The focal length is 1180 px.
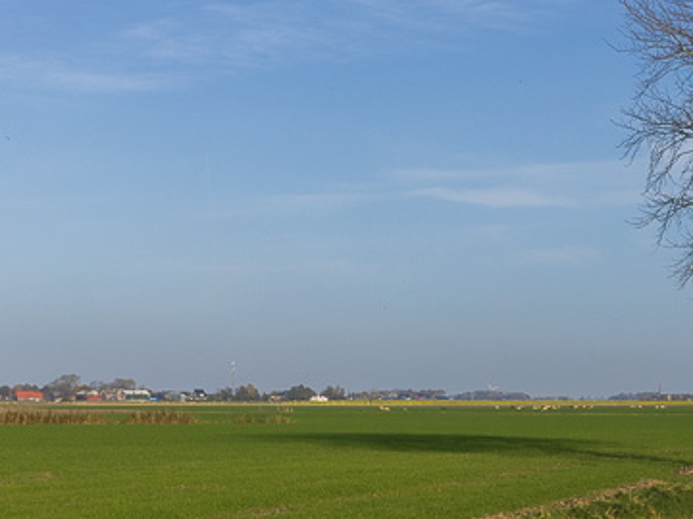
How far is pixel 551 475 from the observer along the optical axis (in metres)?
41.3

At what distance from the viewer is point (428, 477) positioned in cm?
4137

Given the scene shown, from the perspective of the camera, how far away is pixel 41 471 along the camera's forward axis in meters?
48.0

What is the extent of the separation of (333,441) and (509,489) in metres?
36.3

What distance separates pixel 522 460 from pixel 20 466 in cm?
2082

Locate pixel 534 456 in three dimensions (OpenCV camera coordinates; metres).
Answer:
(8.43, 8.75, 52.56)

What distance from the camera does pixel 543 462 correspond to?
1917 inches

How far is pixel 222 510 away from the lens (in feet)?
104

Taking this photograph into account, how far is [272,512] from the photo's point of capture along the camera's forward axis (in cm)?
3115

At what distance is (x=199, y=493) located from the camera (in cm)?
3724

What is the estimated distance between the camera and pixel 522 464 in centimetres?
4764

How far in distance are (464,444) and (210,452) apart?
13240mm

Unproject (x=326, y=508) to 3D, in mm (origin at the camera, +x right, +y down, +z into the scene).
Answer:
(-425, 6474, 31641)

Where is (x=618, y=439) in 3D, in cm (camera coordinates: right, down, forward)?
(1671, 1099, 7152)

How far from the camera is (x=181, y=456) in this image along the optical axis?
5850 cm
